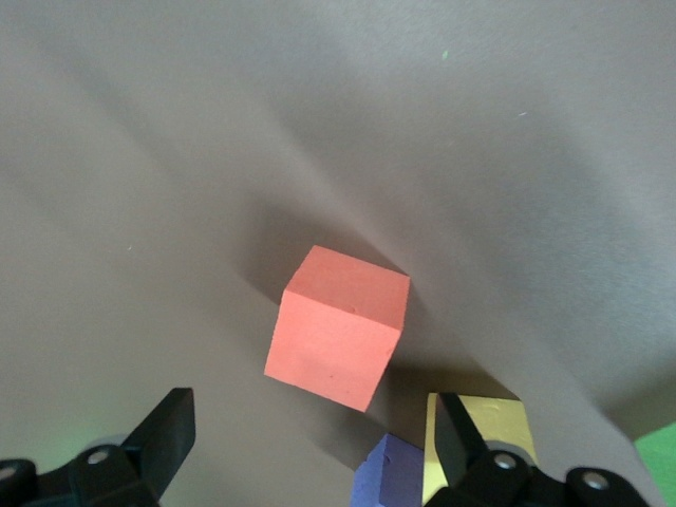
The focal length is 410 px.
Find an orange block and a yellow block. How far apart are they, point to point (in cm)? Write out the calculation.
Orange block: at (339, 326), depth ≈ 20.7 cm
Yellow block: at (501, 419), depth ≈ 26.1 cm
Difference across the image ≈ 12.4 cm
Depth difference = 26.1 - 20.7 = 5.4 cm
Distance = √(difference across the image² + depth difference²) = √(12.4² + 5.4²) = 13.5 cm
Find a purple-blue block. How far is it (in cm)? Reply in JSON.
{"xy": [388, 480], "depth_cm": 27.6}
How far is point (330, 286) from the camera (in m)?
0.219
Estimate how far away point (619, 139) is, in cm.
19.9
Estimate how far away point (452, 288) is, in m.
0.250
